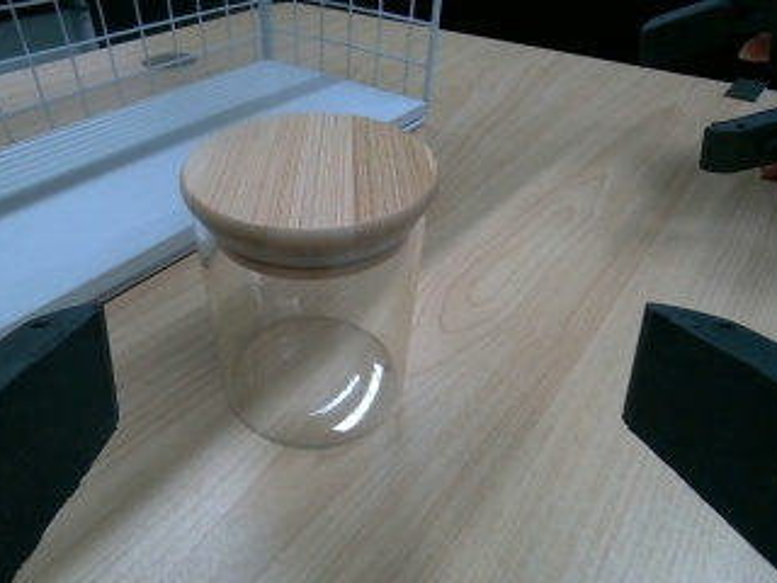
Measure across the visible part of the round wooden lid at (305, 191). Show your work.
True span: about 6.0 cm
Opposite edges: (183, 191), (433, 191)
Apparent span = 433 - 183 = 250 px
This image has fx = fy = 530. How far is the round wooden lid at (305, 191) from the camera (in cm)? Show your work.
Distance from the camera = focal length * true span / apparent span = 530 * 6.0 / 250 = 12.7 cm
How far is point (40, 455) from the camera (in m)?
0.070
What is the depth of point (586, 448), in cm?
17.0
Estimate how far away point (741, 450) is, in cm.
7.0
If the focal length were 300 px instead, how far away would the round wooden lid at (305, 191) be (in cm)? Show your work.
Distance from the camera = focal length * true span / apparent span = 300 * 6.0 / 250 = 7.2 cm
